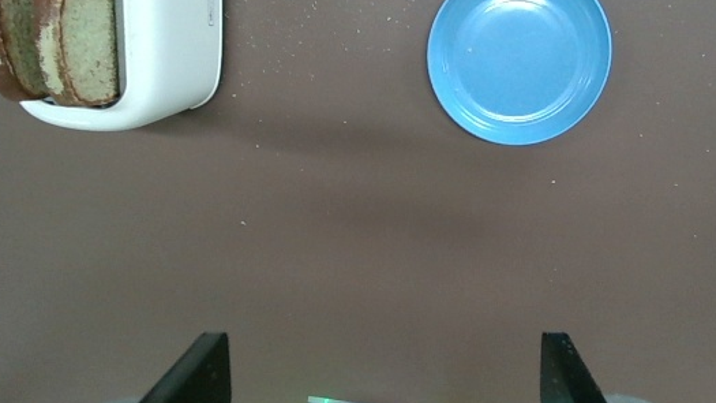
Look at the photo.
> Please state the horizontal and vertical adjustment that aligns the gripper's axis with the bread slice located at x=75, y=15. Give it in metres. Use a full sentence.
The alignment correction needed for the bread slice located at x=75, y=15 in the gripper's frame is 0.242 metres left and 0.136 metres up.
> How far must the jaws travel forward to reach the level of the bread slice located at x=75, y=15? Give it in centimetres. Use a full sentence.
To be level with the bread slice located at x=75, y=15, the gripper must still advance 23.1 centimetres.
